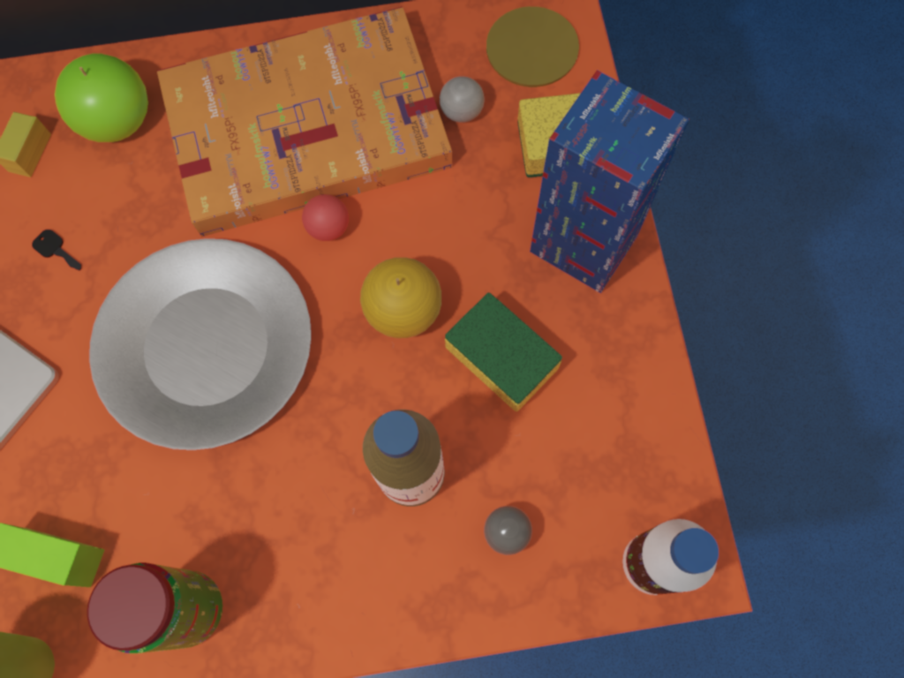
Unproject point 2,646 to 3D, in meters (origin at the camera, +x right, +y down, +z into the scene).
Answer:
(-0.322, 0.220, 0.621)

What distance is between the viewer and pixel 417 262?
2.463 feet

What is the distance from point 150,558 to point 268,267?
10.68 inches

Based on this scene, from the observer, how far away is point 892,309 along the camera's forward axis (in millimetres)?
1672

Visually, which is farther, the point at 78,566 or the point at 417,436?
the point at 78,566

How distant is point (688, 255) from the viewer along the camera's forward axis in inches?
67.47

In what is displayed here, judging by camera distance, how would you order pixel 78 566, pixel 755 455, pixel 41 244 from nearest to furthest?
pixel 78 566 < pixel 41 244 < pixel 755 455

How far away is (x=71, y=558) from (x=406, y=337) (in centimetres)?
32.0

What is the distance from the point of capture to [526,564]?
0.724 m

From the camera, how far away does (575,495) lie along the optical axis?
0.740 meters

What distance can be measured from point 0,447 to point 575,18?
683 millimetres

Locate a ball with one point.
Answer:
(508, 530)

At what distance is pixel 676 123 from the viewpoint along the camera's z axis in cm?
61.9

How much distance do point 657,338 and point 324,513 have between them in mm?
332

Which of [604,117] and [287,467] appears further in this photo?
[287,467]

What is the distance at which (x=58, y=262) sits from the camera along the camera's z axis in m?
0.815

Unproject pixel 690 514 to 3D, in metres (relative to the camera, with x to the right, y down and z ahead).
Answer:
(0.202, 0.148, 0.734)

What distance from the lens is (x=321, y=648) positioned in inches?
27.80

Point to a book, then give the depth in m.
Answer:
[302, 121], 0.821 m
